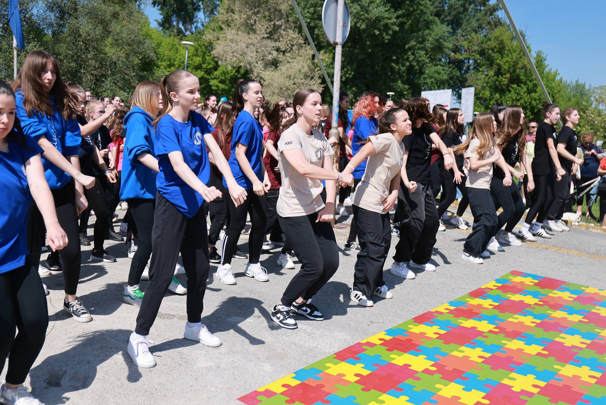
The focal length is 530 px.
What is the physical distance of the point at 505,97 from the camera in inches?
1987

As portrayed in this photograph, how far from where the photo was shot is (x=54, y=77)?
4.09m

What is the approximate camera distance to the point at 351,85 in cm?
3505

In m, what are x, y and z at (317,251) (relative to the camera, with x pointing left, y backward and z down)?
(-0.12, -4.51, 0.41)

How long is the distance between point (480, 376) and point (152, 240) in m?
2.55

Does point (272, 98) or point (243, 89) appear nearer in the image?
point (243, 89)

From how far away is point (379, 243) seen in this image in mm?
5218

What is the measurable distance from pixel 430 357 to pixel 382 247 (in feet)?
4.35

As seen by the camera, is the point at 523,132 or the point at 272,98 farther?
the point at 272,98

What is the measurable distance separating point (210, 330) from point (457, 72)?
49401 millimetres

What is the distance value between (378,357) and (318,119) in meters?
2.00

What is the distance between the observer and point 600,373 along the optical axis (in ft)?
13.4

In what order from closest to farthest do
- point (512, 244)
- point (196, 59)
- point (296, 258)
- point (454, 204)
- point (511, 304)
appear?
point (511, 304) → point (296, 258) → point (512, 244) → point (454, 204) → point (196, 59)

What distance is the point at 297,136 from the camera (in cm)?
449

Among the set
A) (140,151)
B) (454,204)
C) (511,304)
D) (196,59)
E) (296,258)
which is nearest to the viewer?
(140,151)

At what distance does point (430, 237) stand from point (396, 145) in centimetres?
164

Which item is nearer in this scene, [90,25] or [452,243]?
[452,243]

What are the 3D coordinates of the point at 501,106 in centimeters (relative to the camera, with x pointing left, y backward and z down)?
(-329, -883, -159)

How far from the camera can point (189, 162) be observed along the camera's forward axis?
3734mm

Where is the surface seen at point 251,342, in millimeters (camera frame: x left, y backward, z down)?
(410, -4248, 1109)

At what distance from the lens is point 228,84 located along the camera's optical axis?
161 feet

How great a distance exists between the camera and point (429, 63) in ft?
127

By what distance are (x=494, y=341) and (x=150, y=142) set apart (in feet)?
11.2
